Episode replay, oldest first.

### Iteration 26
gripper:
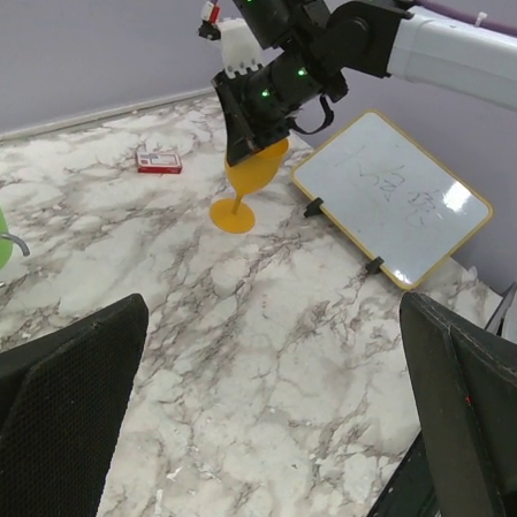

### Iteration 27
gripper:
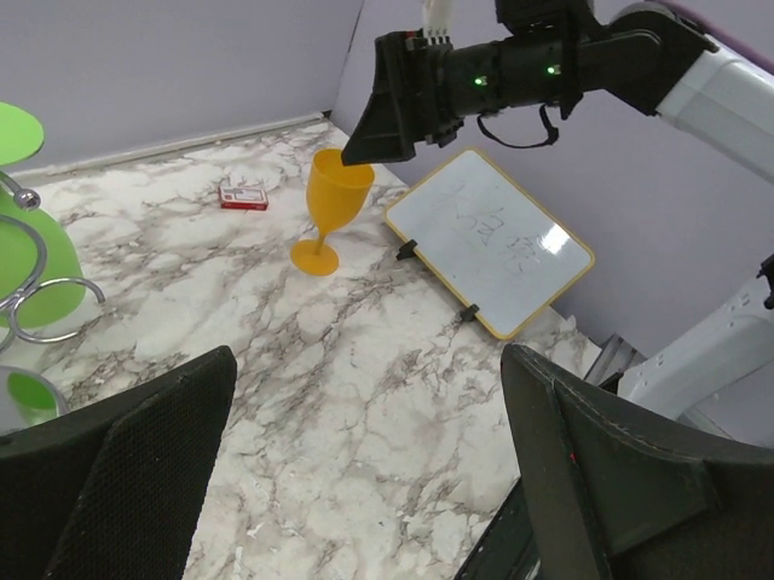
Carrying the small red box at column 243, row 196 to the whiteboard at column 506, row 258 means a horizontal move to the right in the frame.
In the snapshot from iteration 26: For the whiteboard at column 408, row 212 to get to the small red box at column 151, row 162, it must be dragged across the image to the left.
